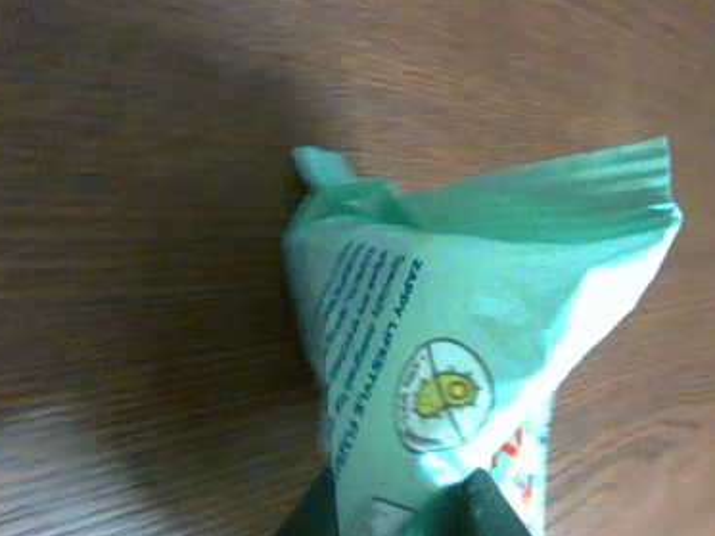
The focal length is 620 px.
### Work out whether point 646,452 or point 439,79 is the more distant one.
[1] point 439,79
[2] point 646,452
[2] point 646,452

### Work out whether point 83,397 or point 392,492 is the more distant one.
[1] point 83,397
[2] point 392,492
[1] point 83,397

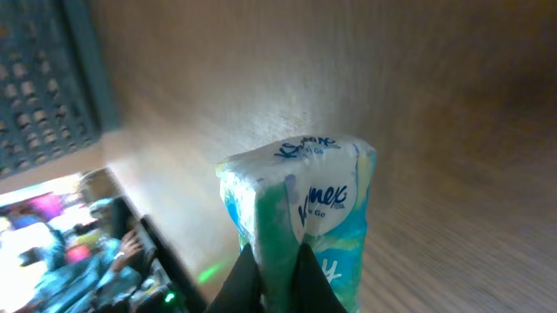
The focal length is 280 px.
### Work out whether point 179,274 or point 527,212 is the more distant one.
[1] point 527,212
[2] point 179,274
[2] point 179,274

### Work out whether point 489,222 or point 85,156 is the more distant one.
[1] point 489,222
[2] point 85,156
[2] point 85,156

